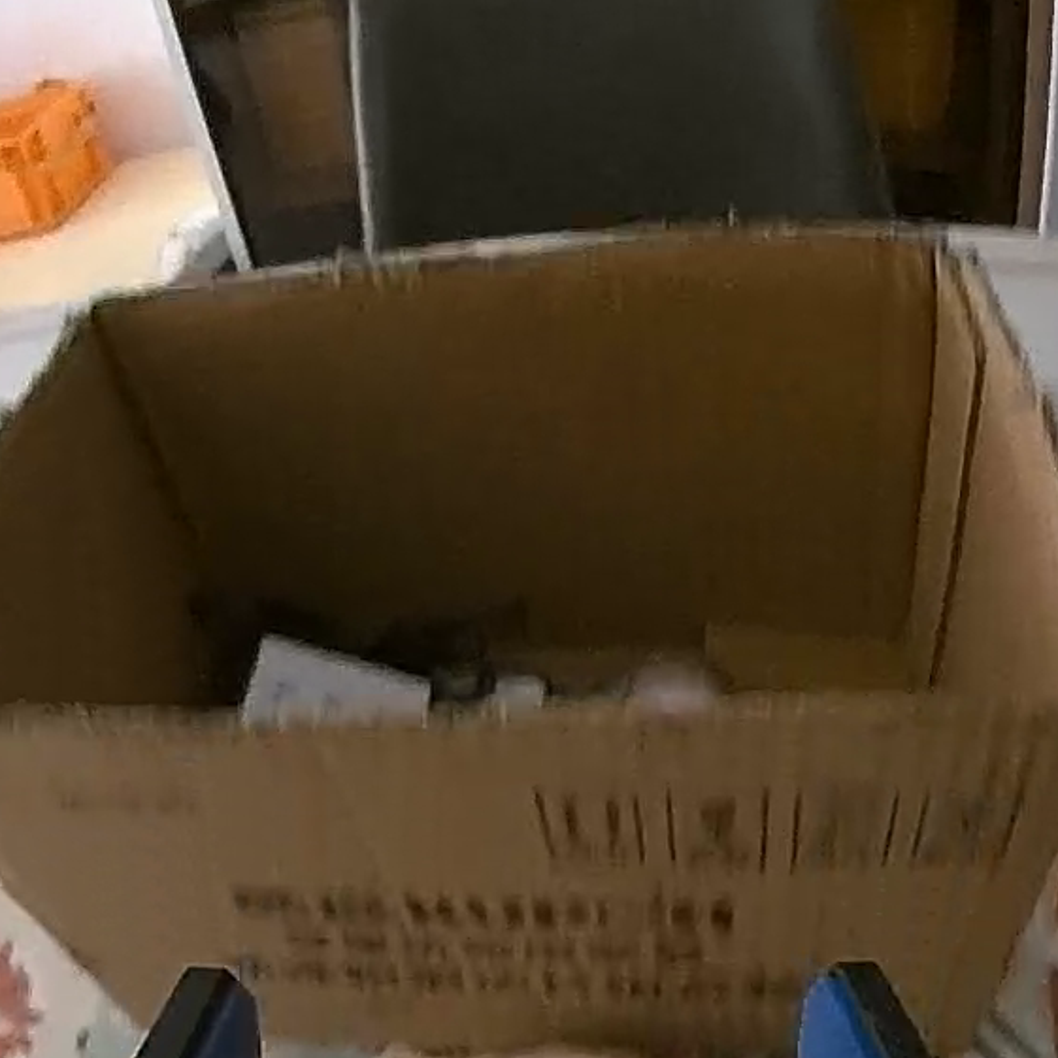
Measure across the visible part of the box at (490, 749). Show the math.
Physical span ~ 20.0 cm
Edge pixels: (483, 253), (495, 1049)
Apparent span = sqrt((495 - 483)**2 + (1049 - 253)**2) = 796 px
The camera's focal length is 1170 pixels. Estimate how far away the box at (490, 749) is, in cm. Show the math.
Distance from the camera = focal length * physical span / apparent span = 1170 * 20.0 / 796 = 29.4 cm
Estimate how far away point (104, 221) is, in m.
1.323
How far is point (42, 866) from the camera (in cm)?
24.0
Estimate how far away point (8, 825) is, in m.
0.226
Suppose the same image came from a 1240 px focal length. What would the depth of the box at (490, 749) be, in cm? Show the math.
Distance from the camera = focal length * physical span / apparent span = 1240 * 20.0 / 796 = 31.2 cm
